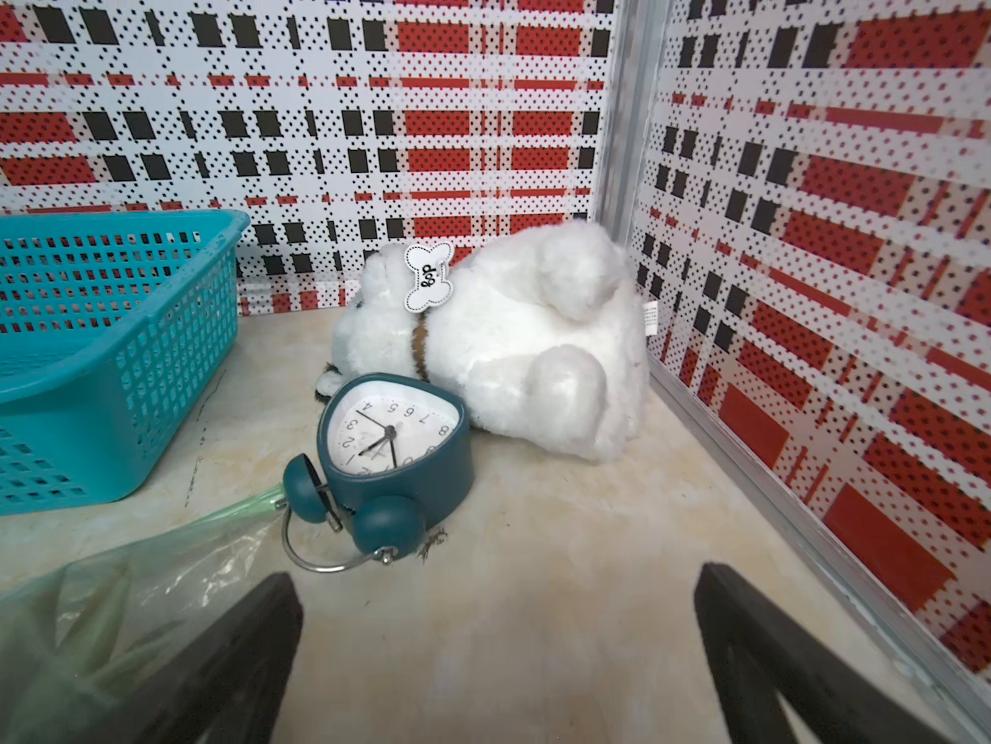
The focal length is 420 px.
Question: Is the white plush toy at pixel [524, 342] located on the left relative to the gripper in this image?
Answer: No.

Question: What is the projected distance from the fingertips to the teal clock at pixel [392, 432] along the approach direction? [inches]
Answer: 5.4

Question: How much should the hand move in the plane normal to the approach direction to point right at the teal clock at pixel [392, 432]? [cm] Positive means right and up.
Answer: [-6.0, -5.1]

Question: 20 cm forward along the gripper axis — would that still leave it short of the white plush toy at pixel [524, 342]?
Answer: No.

